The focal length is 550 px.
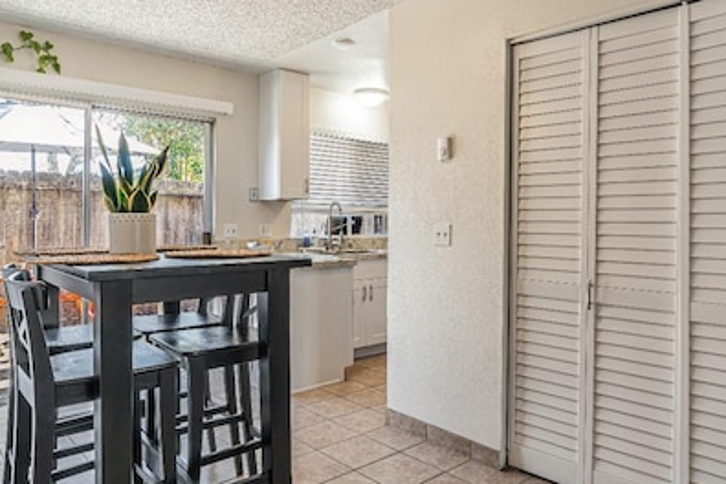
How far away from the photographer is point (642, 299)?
7.04 feet

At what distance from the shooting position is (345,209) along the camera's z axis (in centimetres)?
545

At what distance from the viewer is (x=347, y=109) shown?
531 cm

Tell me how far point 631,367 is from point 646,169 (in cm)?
79

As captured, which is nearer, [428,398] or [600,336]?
[600,336]

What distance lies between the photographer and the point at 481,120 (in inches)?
104

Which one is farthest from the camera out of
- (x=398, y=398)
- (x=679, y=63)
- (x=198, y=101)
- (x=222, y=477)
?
(x=198, y=101)

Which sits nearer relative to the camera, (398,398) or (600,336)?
(600,336)

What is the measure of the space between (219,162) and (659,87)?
11.4ft

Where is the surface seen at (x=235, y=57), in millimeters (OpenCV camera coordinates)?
(-997, -1457, 4294)

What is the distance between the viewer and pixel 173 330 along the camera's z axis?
2274mm

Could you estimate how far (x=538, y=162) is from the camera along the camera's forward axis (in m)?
2.48

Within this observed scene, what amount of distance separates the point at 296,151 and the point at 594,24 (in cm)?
294

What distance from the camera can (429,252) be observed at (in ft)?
9.60

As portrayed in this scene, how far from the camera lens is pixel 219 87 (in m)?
4.57

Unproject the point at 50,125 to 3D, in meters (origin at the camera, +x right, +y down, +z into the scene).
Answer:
(-2.18, -0.82, 3.89)

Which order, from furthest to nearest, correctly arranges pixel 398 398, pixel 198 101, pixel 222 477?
pixel 198 101, pixel 398 398, pixel 222 477

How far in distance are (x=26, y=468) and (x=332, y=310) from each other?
7.84 ft

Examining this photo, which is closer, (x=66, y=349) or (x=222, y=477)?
(x=66, y=349)

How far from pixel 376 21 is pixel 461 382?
2.24 metres

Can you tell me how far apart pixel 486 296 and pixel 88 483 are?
79.0 inches

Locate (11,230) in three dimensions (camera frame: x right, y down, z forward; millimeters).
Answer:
(-2352, -88, 3780)

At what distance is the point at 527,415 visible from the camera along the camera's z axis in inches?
101
